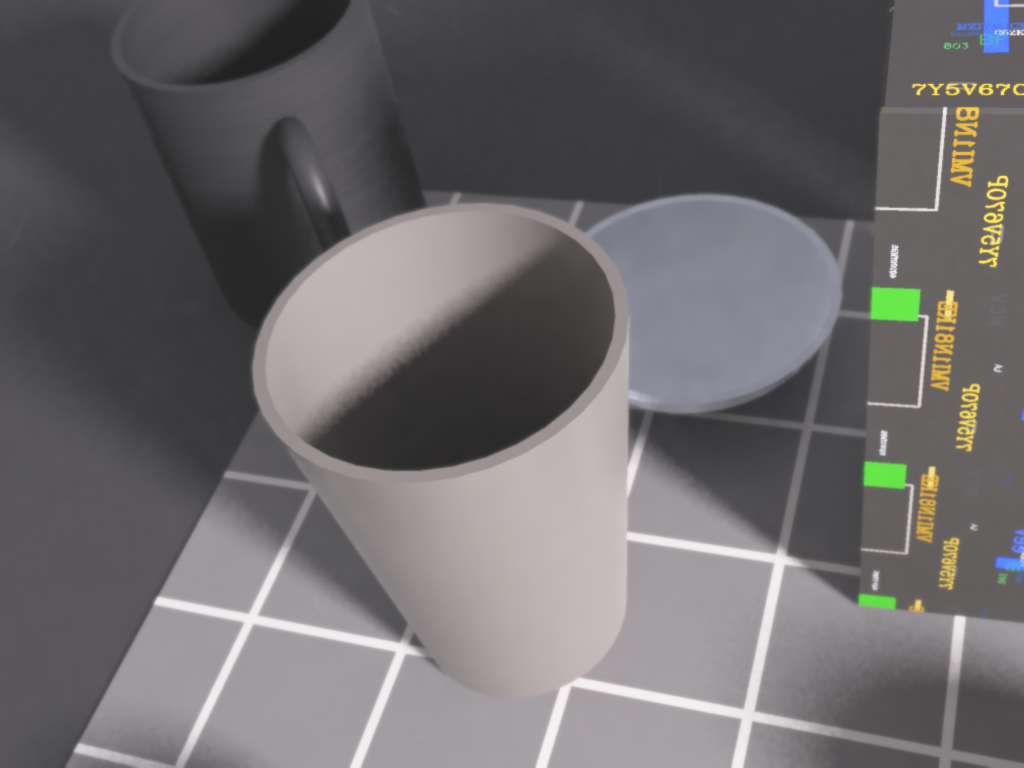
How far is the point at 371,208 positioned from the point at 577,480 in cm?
18.2

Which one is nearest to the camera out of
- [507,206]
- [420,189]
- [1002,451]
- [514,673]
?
[1002,451]

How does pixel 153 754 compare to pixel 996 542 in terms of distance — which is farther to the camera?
pixel 153 754

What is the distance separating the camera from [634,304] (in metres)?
0.438

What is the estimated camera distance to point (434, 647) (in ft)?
1.120

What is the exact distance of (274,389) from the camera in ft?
0.960

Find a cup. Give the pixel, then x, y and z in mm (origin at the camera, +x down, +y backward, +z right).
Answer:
[455,386], at (1, -352, -15)

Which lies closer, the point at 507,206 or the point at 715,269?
the point at 507,206

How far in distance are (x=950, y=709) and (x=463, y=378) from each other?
0.494 ft

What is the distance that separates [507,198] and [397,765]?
0.746 ft

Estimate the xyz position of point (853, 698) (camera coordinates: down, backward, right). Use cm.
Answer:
(8.1, -33.6, 8.8)

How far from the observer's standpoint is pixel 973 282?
0.258 meters

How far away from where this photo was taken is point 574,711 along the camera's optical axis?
347mm

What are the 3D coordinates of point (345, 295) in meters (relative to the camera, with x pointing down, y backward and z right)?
(-0.022, -0.320, -0.041)

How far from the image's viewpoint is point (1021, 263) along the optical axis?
0.251 meters

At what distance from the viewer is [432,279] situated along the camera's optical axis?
32.9 centimetres

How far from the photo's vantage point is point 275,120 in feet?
1.297

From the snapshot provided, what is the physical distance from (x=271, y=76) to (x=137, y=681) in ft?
0.592
